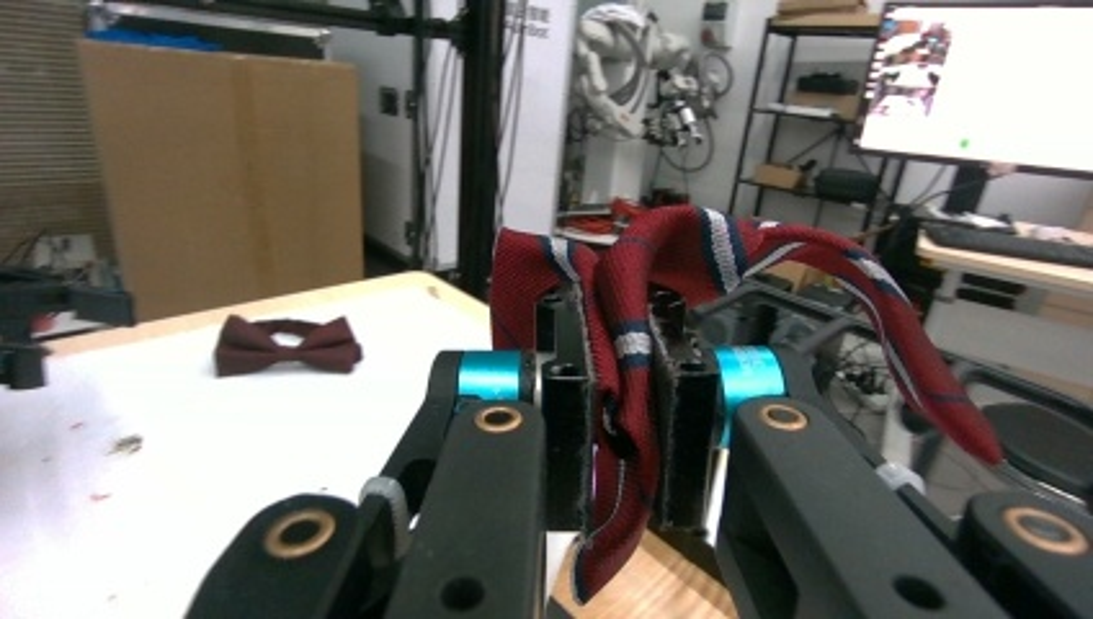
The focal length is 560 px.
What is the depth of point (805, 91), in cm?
277.4
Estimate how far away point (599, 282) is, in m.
0.103
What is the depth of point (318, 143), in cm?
188.2
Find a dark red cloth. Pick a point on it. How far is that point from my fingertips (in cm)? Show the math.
Where the fingertips would meet: at (592, 350), depth ≈ 11.2 cm
Dark red cloth: at (248, 349), depth ≈ 50.4 cm
Ahead = object depth - fingertip depth = 50.4 - 11.2 = 39.2 cm
Right of the fingertips ≈ -27.9 cm
Down from the fingertips ≈ 2.8 cm
Total distance = √(ahead² + right² + down²) = √(39.2² + (-27.9)² + 2.8²) = 48.2 cm
